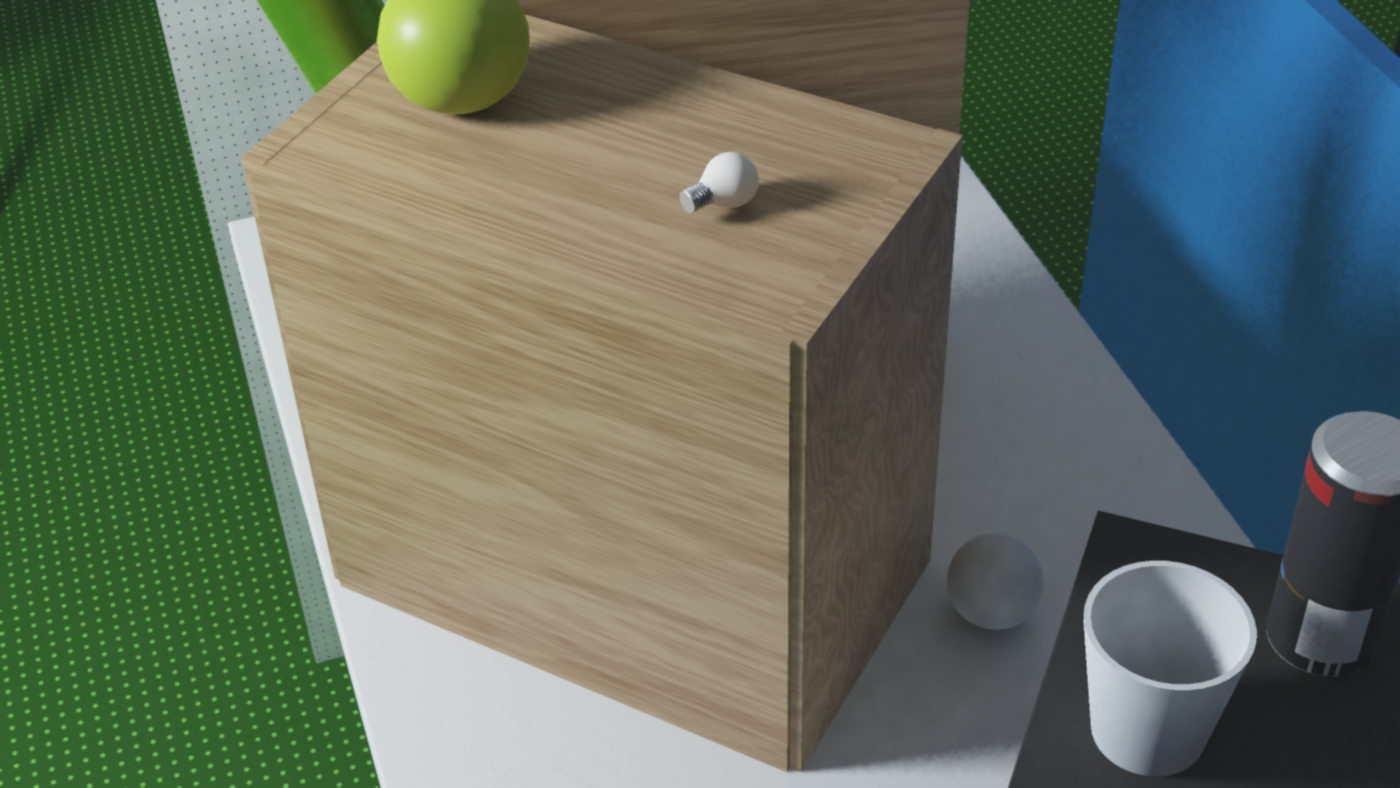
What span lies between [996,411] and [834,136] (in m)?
0.36

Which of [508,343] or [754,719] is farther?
[754,719]

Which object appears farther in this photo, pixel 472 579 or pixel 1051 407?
pixel 1051 407

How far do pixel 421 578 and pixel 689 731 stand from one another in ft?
0.60

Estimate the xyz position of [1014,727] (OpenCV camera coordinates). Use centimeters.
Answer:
(17.8, 18.9, 113.9)

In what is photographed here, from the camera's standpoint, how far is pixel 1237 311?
5.256 ft

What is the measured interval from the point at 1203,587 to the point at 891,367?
0.20m

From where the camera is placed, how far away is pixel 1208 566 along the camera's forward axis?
1031 millimetres

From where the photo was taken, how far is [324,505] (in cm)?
118.3

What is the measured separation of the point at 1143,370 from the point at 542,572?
2.755 feet

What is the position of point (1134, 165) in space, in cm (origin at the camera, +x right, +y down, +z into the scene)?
(37.1, -19.5, 171.3)

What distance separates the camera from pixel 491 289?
3.228 ft

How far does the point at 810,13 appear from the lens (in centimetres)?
118.4

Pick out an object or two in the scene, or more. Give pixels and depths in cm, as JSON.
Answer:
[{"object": "can", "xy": [1341, 548], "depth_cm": 91.4}, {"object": "cup", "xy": [1162, 645], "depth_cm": 95.4}]

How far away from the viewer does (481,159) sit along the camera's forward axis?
101.6cm

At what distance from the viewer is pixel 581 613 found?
112.2 cm

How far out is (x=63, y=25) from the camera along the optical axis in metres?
3.08

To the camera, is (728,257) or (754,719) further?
(754,719)
